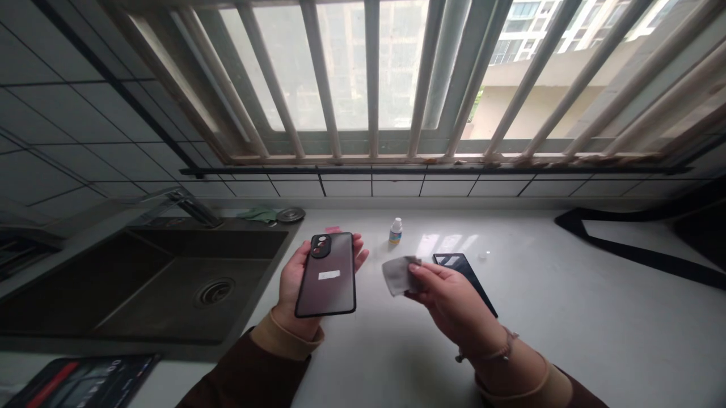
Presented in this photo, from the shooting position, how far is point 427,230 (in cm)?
51.8

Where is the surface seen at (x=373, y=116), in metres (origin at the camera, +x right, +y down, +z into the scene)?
(0.011, -0.264, 0.406)

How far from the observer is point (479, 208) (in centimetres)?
57.3

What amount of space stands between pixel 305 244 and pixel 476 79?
520 millimetres

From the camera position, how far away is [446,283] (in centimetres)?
24.9

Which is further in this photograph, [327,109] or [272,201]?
[272,201]

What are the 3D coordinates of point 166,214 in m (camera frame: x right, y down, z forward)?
(-0.713, 0.047, 0.643)

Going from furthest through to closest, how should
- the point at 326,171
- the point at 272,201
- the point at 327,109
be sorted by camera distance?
the point at 272,201
the point at 326,171
the point at 327,109

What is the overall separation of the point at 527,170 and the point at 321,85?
0.57 m

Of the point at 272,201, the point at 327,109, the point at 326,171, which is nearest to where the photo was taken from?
the point at 327,109

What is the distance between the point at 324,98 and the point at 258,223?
1.586 ft

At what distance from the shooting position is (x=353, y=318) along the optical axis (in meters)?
0.33

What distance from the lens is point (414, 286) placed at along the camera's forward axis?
0.28m

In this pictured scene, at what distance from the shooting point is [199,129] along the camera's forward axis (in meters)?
0.43

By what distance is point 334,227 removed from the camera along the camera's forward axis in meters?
0.52

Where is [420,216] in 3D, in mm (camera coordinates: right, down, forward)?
(159, 49, 558)

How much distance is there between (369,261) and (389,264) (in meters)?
0.17

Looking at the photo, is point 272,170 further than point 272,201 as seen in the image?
No

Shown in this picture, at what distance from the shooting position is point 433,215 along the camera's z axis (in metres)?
0.56

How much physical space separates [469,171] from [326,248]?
45.7cm

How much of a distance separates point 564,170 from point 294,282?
28.38 inches

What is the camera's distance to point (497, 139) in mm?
443
